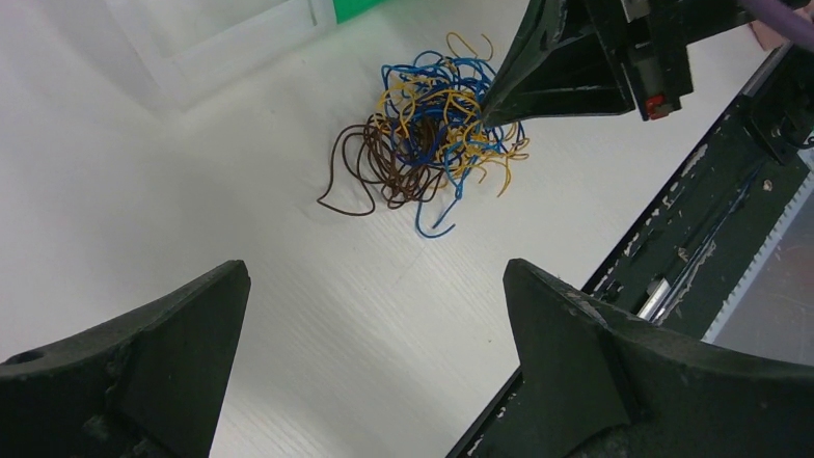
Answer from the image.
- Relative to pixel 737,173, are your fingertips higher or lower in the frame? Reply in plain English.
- The fingertips are lower in the frame.
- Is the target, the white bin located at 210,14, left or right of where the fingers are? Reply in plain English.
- Looks like left.
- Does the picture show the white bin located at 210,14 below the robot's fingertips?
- No.
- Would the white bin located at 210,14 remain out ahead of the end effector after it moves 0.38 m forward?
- No
